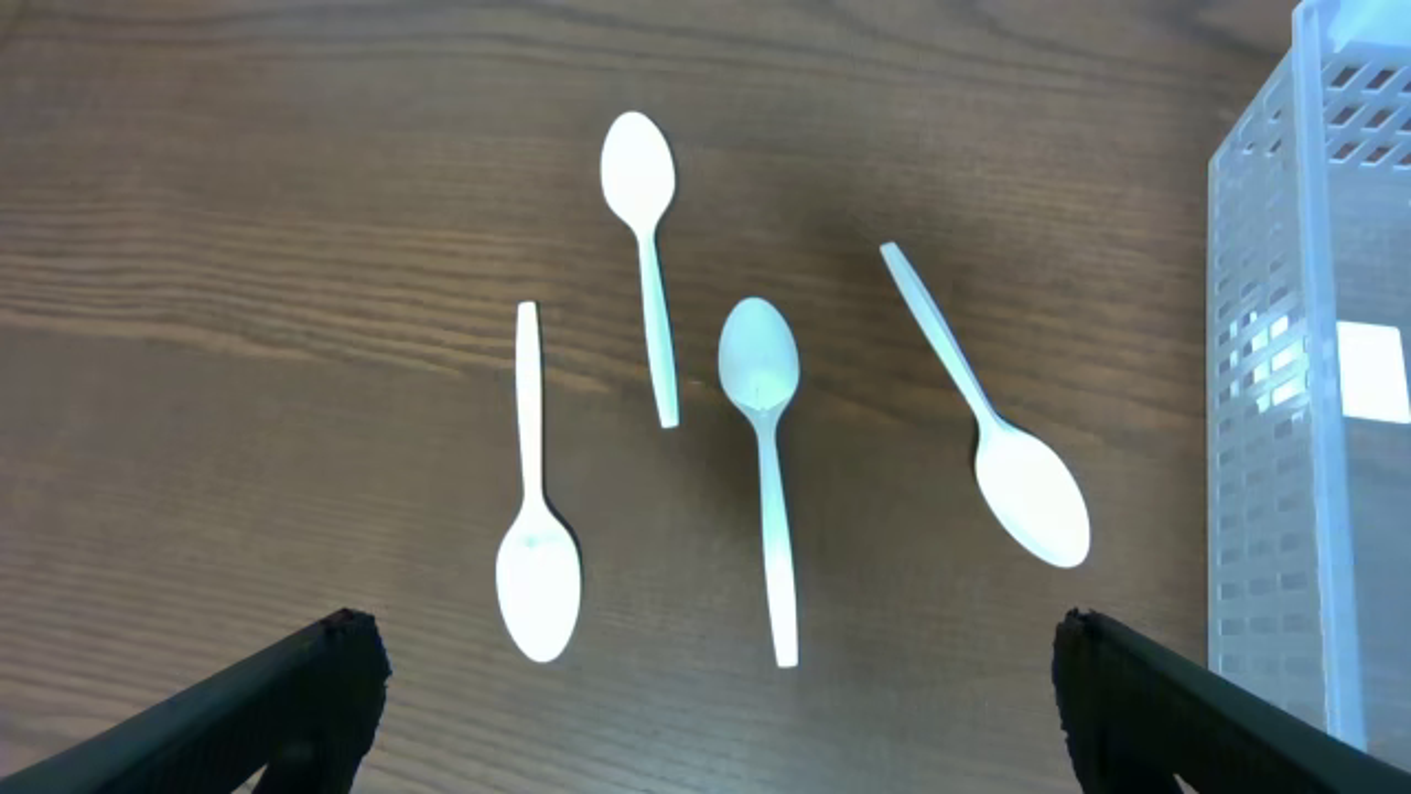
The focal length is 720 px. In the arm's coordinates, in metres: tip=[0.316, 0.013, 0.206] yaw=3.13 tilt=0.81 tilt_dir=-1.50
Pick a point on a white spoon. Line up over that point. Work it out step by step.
White spoon: at (536, 563)
Where the gripper would land: (748, 658)
Offset right in the picture ≈ -0.093 m
Offset up in the picture ≈ 0.039 m
Picture right, in the arm's axes = (cos(yaw), sin(yaw)) = (cos(3.13), sin(3.13)) = (-1.000, 0.012)
Picture up, in the arm's axes = (-sin(yaw), cos(yaw)) = (-0.012, -1.000)
Move = offset right * picture right + offset up * picture up = -0.093 * (-1.000, 0.012) + 0.039 * (-0.012, -1.000) = (0.093, -0.040) m
Goal = tip + move = (0.316, 0.013) + (0.093, -0.040) = (0.409, -0.027) m
Distance to move = sqrt(0.093^2 + (-0.040)^2) = 0.101 m
Lined up to begin with (within 0.02 m)? 0.101 >= 0.02, so no
